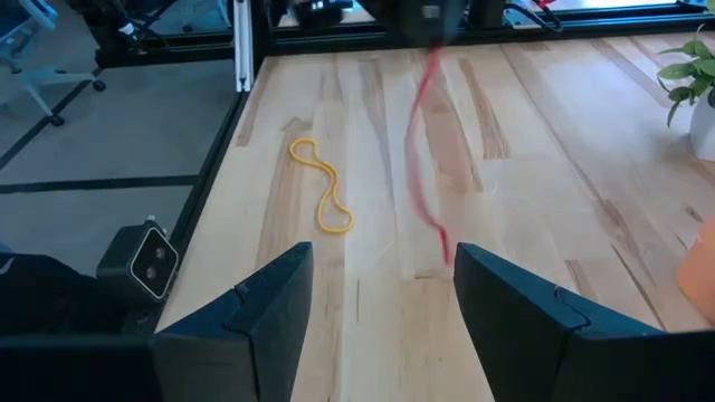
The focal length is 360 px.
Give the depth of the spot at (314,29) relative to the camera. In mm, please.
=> Maybe 584 mm.
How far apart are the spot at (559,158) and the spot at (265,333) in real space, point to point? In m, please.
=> It's about 0.389 m.
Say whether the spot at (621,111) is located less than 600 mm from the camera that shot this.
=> Yep
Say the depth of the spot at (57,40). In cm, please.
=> Roughly 259.2 cm.
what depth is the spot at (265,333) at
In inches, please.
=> Depth: 2.5 in.
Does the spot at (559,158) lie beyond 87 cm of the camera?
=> Nope
